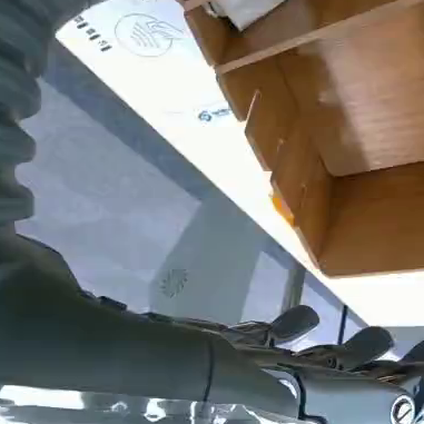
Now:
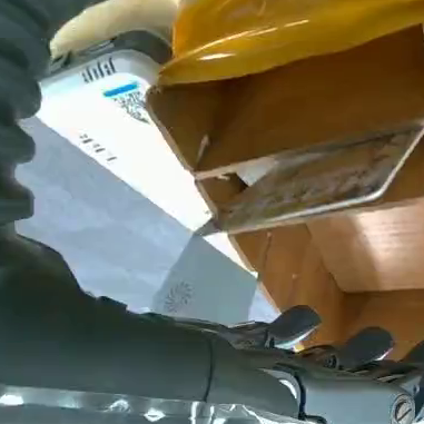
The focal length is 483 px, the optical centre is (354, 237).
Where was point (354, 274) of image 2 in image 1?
[342, 154]
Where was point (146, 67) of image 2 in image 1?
out of view
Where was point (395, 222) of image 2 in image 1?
[380, 86]
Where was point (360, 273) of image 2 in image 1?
[347, 152]
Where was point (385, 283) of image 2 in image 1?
[373, 161]
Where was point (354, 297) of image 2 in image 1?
[342, 181]
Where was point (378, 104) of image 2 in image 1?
out of view
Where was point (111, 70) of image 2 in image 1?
out of view
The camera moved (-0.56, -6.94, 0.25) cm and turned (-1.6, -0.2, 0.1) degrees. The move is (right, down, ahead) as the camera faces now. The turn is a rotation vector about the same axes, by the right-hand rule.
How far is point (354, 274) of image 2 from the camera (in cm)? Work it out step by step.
Match in image 1: (342, 154)
Lens distortion: small
Corrected for the turn = (342, 154) rotated by (1.6, 0.2, -0.1) degrees = (343, 140)
Disparity in y = 140 − 274 = -134 px
Pixels from centre = 140 − 237 = -97 px
Depth = (focal length × move down − pixels from centre × move ahead) ÷ disparity = (483 × (-6.94) − (-97) × 0.25) ÷ (-134) = (-3352.02 − (-24.25)) ÷ (-134) = -3327.77 ÷ (-134) = 24.8 cm
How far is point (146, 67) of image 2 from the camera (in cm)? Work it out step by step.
Match in image 1: out of view, so can't triangulate
Depth ≈ 20.4 cm
